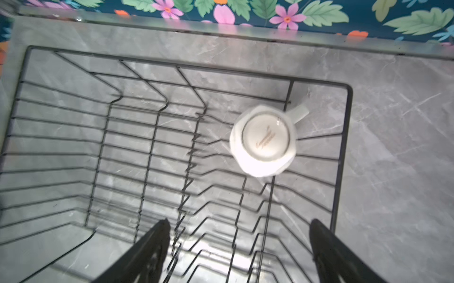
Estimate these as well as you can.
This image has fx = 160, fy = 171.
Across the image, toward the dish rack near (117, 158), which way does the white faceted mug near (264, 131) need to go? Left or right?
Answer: left
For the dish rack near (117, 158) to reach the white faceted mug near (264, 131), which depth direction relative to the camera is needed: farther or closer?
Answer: closer
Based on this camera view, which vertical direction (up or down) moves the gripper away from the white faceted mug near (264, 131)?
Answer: down
